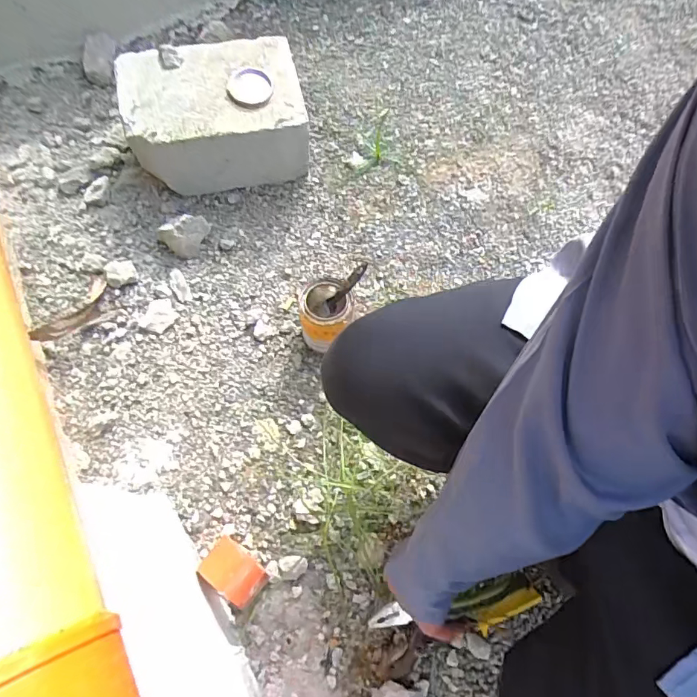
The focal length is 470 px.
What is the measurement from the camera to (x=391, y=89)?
0.919m

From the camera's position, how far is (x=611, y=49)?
1.040m

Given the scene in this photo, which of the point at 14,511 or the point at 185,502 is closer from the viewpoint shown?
the point at 14,511

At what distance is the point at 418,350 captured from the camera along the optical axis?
421 millimetres

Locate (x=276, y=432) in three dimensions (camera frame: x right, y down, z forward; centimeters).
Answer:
(-10.8, 12.5, 70.4)

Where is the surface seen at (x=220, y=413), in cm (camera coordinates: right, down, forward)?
(-19.1, 9.7, 70.5)

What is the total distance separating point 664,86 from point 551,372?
1.081m

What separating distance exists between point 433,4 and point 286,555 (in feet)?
3.577

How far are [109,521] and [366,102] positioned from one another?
2.761ft

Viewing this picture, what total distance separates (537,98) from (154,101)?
2.431ft

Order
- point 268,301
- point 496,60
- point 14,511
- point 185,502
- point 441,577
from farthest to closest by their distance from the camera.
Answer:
point 496,60 → point 268,301 → point 185,502 → point 441,577 → point 14,511

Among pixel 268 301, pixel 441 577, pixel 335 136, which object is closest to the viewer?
pixel 441 577

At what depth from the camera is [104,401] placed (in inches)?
27.16

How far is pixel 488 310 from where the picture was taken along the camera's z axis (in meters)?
0.429

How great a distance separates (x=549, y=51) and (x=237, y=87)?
704mm

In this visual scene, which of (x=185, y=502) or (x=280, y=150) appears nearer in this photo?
(x=185, y=502)

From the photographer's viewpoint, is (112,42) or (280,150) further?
(112,42)

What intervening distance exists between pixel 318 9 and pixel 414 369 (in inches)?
35.29

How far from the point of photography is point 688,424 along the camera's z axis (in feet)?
0.734

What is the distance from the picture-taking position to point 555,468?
0.965ft

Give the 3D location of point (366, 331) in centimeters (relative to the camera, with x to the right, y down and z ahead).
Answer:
(1.8, -1.6, 44.7)

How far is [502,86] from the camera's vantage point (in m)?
0.970

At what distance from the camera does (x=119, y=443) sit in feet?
2.197
